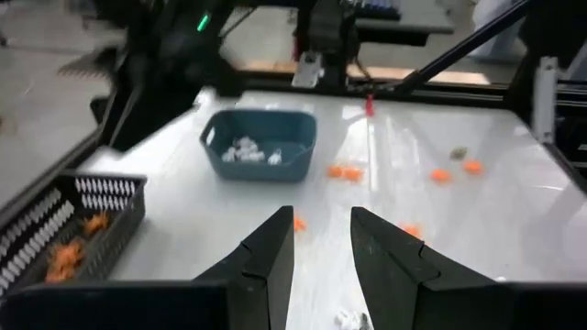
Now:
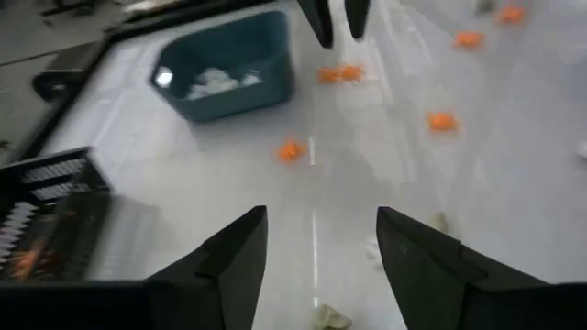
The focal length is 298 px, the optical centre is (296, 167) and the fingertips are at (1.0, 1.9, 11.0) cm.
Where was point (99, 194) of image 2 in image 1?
[138, 215]
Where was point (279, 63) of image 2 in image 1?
[304, 156]
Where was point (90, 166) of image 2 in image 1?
[141, 193]
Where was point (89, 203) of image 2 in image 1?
[130, 221]
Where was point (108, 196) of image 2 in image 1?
[141, 217]
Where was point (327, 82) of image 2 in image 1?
[333, 177]
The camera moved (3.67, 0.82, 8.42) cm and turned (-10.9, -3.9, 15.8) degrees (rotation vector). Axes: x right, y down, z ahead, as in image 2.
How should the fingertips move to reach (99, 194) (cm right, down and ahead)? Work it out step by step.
Match in image 1: (138, 215)
Lens distortion: small
Corrected for the turn = (138, 215) rotated by (10.9, 3.9, -15.8) degrees = (177, 194)
Parallax in x = 177 - 99 = 78 px
Pixels from centre = 177 - 296 = -119 px
Depth = (focal length × move right - pixels from centre × move ahead) / parallax = (298 × 3.67 - (-119) × 8.42) / 78 = (1093.66 - (-1001.98)) / 78 = 2095.64 / 78 = 26.9 cm
Right of the camera ≈ -18.0 cm
Down from the camera ≈ 2.5 cm
Offset = (right, down, depth) - fingertips = (-18.0, 2.5, 26.9) - (1.0, 1.9, 11.0) = (-19.0, 0.6, 15.9) cm
If I closed now, would that point be between the fingertips? no
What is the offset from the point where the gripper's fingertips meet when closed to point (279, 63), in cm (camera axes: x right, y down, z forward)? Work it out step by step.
Match in image 1: (304, 156)
Lens distortion: small
Corrected for the turn = (304, 156) rotated by (10.9, 3.9, -15.8) degrees = (313, 94)
Parallax in x = 313 - 279 = 34 px
Pixels from centre = 313 - 296 = 17 px
Depth = (focal length × move right - pixels from centre × move ahead) / parallax = (298 × 3.67 - 17 × 8.42) / 34 = (1093.66 - 143.14) / 34 = 950.52 / 34 = 28.0 cm
Right of the camera = (x - centre x) × depth / focal length = (279 - 296) × 28.0 / 298 = -1.6 cm
Down from the camera = (y - centre y) × depth / focal length = (63 - 167) × 28.0 / 298 = -9.8 cm
Offset = (right, down, depth) - fingertips = (-1.6, -9.8, 28.0) - (1.0, 1.9, 11.0) = (-2.6, -11.7, 17.0) cm
If I closed now, would that point be between the fingertips? no
